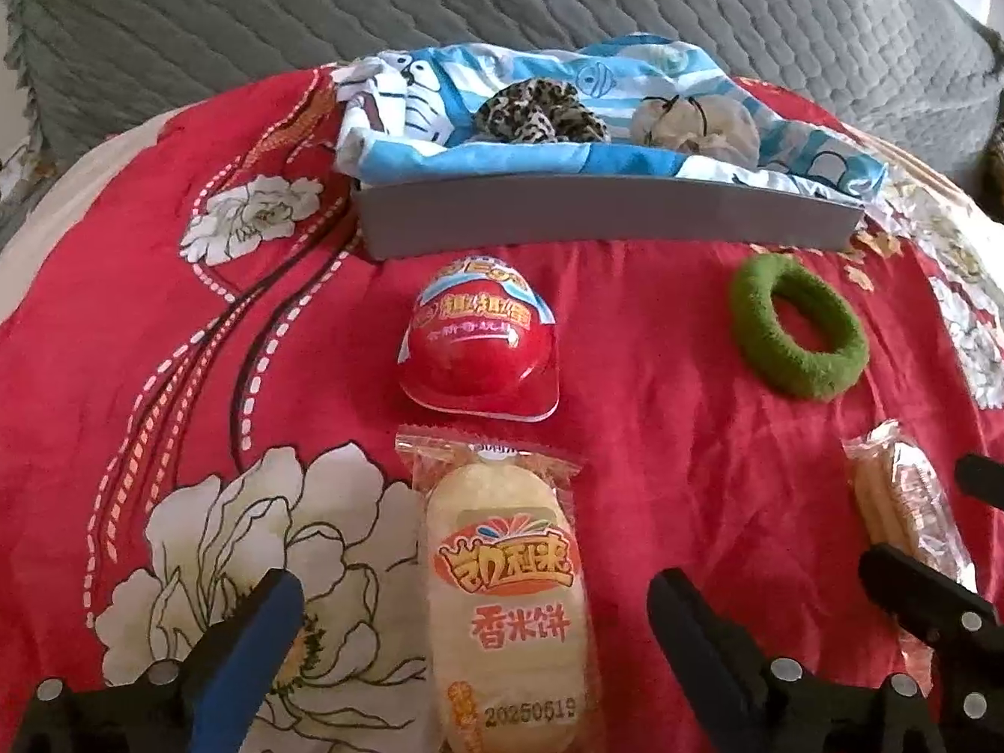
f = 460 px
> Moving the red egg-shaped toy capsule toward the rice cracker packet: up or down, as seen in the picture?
down
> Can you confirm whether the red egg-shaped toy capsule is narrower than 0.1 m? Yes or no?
yes
